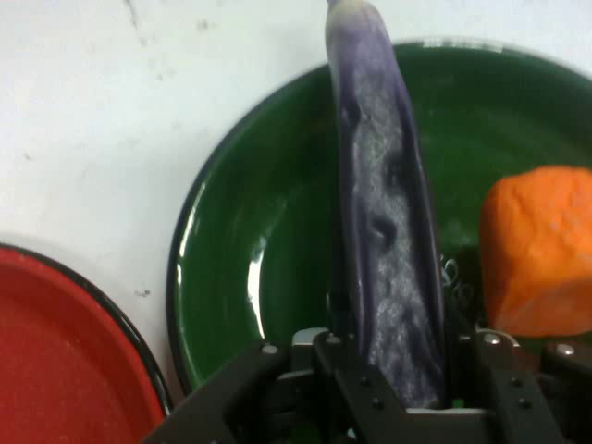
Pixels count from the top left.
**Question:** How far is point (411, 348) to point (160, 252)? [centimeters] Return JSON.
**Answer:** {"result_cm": 15.8}

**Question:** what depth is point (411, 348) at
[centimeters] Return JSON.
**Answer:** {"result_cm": 15.2}

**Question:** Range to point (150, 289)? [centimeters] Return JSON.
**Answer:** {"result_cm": 26.7}

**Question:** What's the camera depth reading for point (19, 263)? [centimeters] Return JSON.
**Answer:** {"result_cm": 24.5}

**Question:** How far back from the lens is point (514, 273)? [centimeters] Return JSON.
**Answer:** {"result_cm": 19.5}

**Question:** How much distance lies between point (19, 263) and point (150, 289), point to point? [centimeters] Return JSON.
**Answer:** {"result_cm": 5.7}

